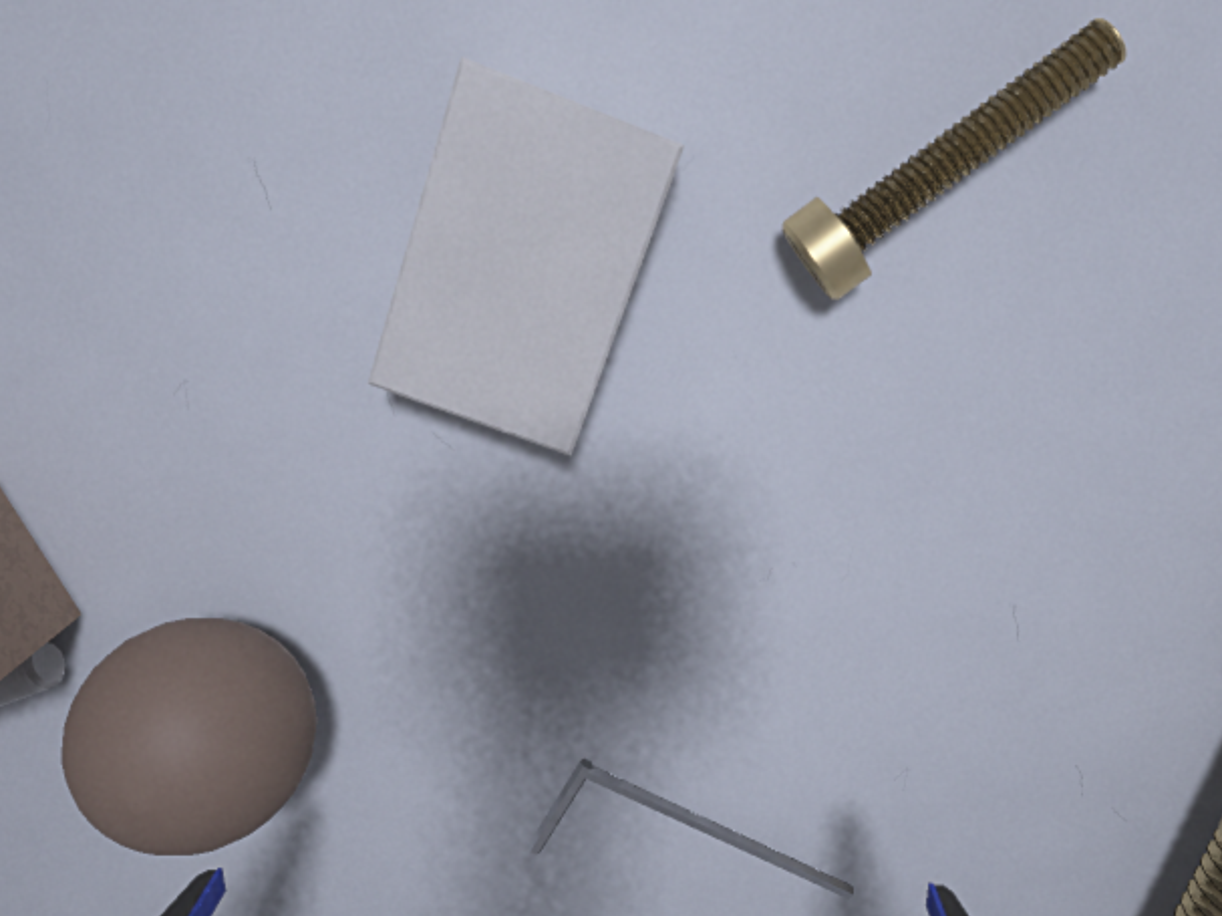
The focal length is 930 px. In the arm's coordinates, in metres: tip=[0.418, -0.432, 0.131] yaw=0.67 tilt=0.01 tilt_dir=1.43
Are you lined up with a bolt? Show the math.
Bolt: at (947, 160)
Where the gripper would land: (594, 684)
Offset right in the image ~ 0.054 m
Offset up in the image ~ 0.097 m
Image right, in the arm's axes = (cos(yaw), sin(yaw)) = (cos(0.67), sin(0.67)) = (0.784, 0.621)
Image up, in the arm's axes = (-sin(yaw), cos(yaw)) = (-0.621, 0.784)
Move = offset right * image right + offset up * image up = 0.054 * (0.784, 0.621) + 0.097 * (-0.621, 0.784) = (-0.018, 0.110) m
Goal = tip + move = (0.418, -0.432) + (-0.018, 0.110) = (0.400, -0.322) m
Distance to move = sqrt((-0.018)**2 + 0.110**2) = 0.111 m
Lined up (within 0.02 m)? 0.111 >= 0.02, so no
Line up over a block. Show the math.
Block: at (522, 256)
Where the gripper would land: (594, 684)
Offset right in the image ~ -0.010 m
Offset up in the image ~ 0.083 m
Image right, in the arm's axes = (cos(yaw), sin(yaw)) = (cos(0.67), sin(0.67)) = (0.784, 0.621)
Image up, in the arm's axes = (-sin(yaw), cos(yaw)) = (-0.621, 0.784)
Move = offset right * image right + offset up * image up = -0.010 * (0.784, 0.621) + 0.083 * (-0.621, 0.784) = (-0.059, 0.059) m
Goal = tip + move = (0.418, -0.432) + (-0.059, 0.059) = (0.359, -0.373) m
Distance to move = sqrt((-0.059)**2 + 0.059**2) = 0.083 m
Lined up to begin with (within 0.02 m)? 0.083 >= 0.02, so no
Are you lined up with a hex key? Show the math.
Hex key: at (681, 816)
Where the gripper would land: (594, 684)
Offset right in the image ~ 0.018 m
Offset up in the image ~ -0.029 m
Image right, in the arm's axes = (cos(yaw), sin(yaw)) = (cos(0.67), sin(0.67)) = (0.784, 0.621)
Image up, in the arm's axes = (-sin(yaw), cos(yaw)) = (-0.621, 0.784)
Move = offset right * image right + offset up * image up = 0.018 * (0.784, 0.621) + (-0.029) * (-0.621, 0.784) = (0.032, -0.012) m
Goal = tip + move = (0.418, -0.432) + (0.032, -0.012) = (0.450, -0.444) m
Distance to move = sqrt(0.032**2 + (-0.012)**2) = 0.034 m
Lined up (within 0.02 m)? 0.034 >= 0.02, so no
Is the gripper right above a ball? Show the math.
Ball: at (188, 737)
Where the gripper would land: (594, 684)
Offset right in the image ~ -0.061 m
Offset up in the image ~ 0.011 m, after correcting for the viewing angle (in raw pixels, the point is below the landing spot)
Image right, in the arm's axes = (cos(yaw), sin(yaw)) = (cos(0.67), sin(0.67)) = (0.784, 0.621)
Image up, in the arm's axes = (-sin(yaw), cos(yaw)) = (-0.621, 0.784)
Move = offset right * image right + offset up * image up = -0.061 * (0.784, 0.621) + 0.011 * (-0.621, 0.784) = (-0.055, -0.029) m
Goal = tip + move = (0.418, -0.432) + (-0.055, -0.029) = (0.363, -0.461) m
Distance to move = sqrt((-0.055)**2 + (-0.029)**2) = 0.062 m
Lined up (within 0.02 m)? 0.062 >= 0.02, so no
